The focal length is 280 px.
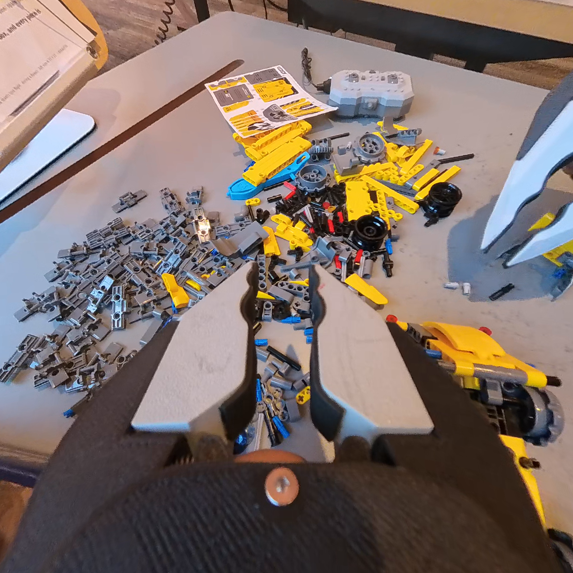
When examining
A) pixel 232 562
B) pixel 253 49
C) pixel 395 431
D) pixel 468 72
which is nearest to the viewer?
pixel 232 562

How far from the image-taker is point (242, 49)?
0.49 meters

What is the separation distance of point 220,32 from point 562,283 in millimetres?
660

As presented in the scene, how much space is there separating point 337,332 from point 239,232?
0.20 meters

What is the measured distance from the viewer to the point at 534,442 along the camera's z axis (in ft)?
0.56

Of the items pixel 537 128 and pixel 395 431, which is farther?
pixel 537 128

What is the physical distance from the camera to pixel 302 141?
331 mm

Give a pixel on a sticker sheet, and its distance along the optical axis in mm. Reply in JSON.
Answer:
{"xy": [265, 100], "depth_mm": 408}

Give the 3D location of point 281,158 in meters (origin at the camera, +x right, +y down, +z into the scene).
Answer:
(-0.006, -0.142, 0.317)

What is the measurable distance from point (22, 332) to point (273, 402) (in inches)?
8.88

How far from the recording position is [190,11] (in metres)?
2.29

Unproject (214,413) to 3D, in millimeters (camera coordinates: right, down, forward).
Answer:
(-17, 30, 65)

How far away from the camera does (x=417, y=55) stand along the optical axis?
502 mm

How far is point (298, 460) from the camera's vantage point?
181 millimetres

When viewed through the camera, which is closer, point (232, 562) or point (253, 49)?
point (232, 562)

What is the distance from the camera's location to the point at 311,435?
0.19 metres

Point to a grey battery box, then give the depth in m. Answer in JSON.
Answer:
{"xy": [369, 93], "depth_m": 0.353}

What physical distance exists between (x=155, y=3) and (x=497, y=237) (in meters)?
3.43

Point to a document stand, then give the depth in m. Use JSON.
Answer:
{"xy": [7, 68], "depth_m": 0.269}

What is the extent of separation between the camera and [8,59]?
0.27 m

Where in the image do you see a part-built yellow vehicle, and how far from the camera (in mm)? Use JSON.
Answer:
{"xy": [474, 362], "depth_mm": 136}
